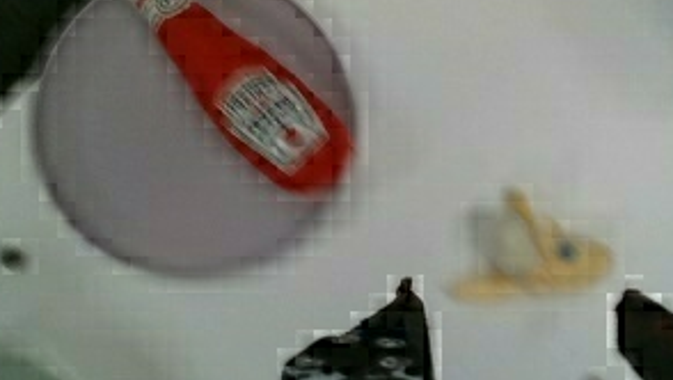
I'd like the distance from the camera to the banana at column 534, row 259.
0.568m
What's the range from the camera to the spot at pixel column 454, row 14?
0.574m
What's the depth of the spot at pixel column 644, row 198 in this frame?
0.563m
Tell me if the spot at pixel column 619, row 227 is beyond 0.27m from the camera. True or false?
True
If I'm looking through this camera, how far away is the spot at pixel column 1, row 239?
0.596m
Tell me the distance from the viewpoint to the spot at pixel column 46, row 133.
0.577m
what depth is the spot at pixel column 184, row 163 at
0.576m
